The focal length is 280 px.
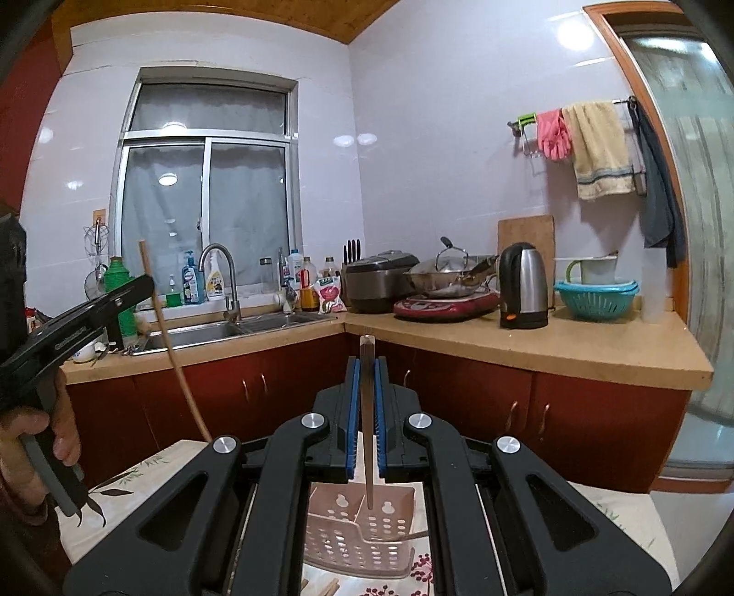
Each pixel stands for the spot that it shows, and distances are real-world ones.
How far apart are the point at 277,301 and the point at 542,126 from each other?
142.3cm

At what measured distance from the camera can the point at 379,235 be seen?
170.6 centimetres

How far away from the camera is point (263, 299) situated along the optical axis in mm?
1425

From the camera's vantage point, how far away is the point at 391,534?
0.752 feet

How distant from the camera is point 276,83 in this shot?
1.452m

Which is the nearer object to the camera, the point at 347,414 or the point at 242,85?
the point at 347,414

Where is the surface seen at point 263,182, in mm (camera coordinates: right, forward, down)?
(-662, 1607, -712)

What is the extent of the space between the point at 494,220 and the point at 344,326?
77.4cm

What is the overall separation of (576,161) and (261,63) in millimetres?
1896

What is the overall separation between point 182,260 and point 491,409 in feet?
4.852

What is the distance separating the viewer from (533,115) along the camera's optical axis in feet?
2.569

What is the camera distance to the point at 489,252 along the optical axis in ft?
3.767

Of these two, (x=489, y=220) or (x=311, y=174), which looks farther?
(x=311, y=174)

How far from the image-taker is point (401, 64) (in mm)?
1322

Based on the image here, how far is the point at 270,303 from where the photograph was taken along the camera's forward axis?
4.693 feet

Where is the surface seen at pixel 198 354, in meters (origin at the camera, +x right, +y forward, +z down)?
(-0.514, 0.736, 0.181)

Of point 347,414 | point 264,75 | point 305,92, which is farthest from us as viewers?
point 305,92

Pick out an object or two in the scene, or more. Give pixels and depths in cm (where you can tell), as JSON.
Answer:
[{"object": "pink utensil basket", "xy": [358, 532], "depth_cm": 21.3}, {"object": "table", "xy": [152, 477]}, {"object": "darker chopstick", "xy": [368, 436]}, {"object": "wok", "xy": [447, 275], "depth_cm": 92.0}, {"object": "kettle", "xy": [523, 287], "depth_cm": 66.4}, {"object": "bench", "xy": [528, 339], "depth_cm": 59.0}]
